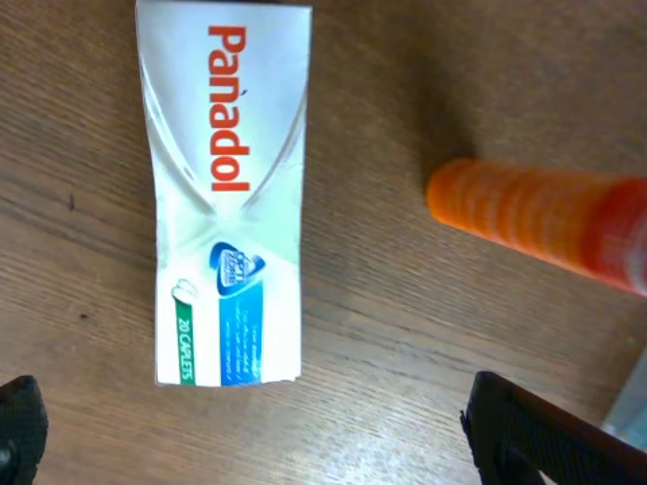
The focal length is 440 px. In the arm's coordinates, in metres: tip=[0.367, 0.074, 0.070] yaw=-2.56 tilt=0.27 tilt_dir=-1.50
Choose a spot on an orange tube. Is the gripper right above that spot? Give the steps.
Orange tube: pixel (601, 222)
Where the gripper would land: (237, 314)
Gap right in the image ≈ 0.083 m
Gap up in the image ≈ 0.037 m
Image right, in the arm's axes = (cos(yaw), sin(yaw)) = (cos(-2.56), sin(-2.56)) = (-0.836, -0.549)
Image up, in the arm's axes = (-sin(yaw), cos(yaw)) = (0.549, -0.836)
Move = gap right × image right + gap up × image up = 0.083 × (-0.836, -0.549) + 0.037 × (0.549, -0.836) = (-0.049, -0.076) m
New position = tip + move = (0.367, 0.074) + (-0.049, -0.076) = (0.318, -0.002) m
Length of the move = √((-0.049)² + (-0.076)²) = 0.090 m
Lined up (within 0.02 m)? 0.090 ≥ 0.02, so no
